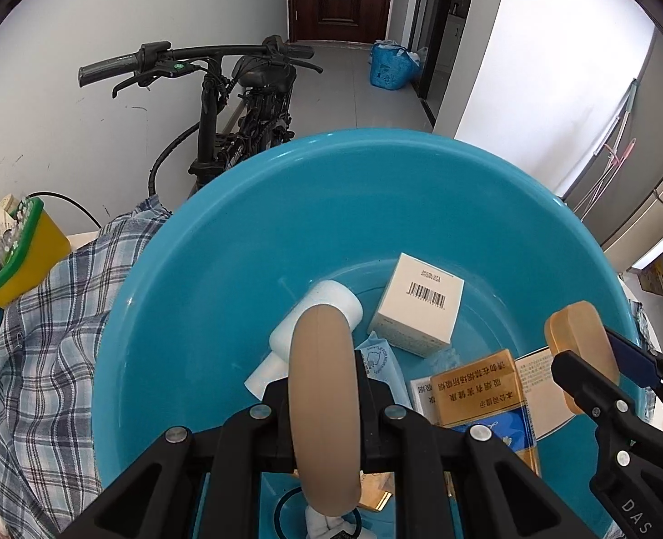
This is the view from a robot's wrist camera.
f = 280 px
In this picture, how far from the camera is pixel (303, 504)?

Close to 132 mm.

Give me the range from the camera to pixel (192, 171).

527 mm or so.

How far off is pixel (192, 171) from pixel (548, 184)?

Just about 1898 mm.

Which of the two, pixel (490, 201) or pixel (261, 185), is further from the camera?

pixel (490, 201)

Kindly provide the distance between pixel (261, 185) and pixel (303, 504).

~202 mm

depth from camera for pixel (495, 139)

Around 1162 mm.

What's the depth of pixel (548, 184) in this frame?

I'd say 1333 mm.

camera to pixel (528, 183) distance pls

Around 168 mm.

